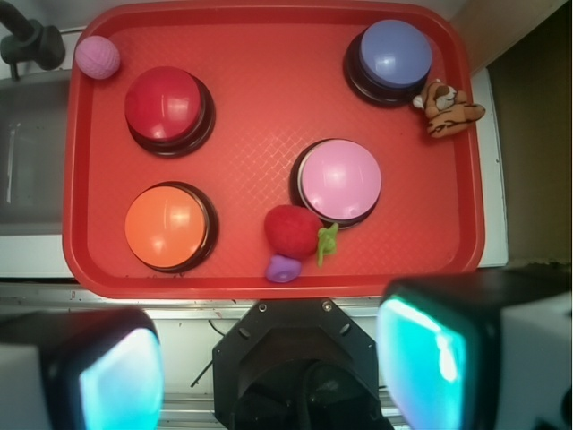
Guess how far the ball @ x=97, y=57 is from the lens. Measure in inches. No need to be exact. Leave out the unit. 10
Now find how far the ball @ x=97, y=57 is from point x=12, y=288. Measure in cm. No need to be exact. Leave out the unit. 25
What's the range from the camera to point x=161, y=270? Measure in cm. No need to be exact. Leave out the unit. 27
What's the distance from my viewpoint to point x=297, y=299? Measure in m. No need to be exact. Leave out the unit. 0.28
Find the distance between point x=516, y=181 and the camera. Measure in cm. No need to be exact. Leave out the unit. 29
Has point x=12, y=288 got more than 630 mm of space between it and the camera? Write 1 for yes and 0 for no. 0
